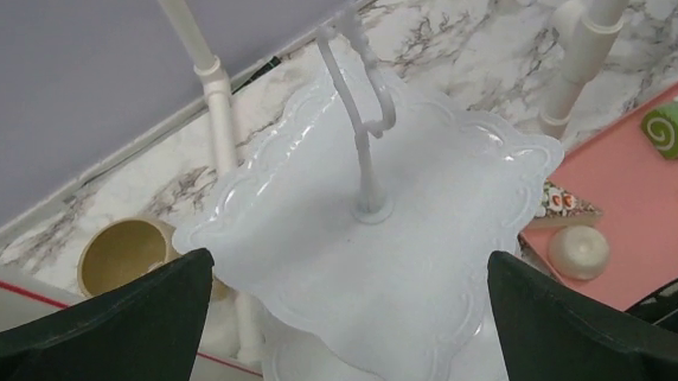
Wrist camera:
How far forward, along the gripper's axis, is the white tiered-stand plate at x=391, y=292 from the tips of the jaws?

Roughly 0.025 m

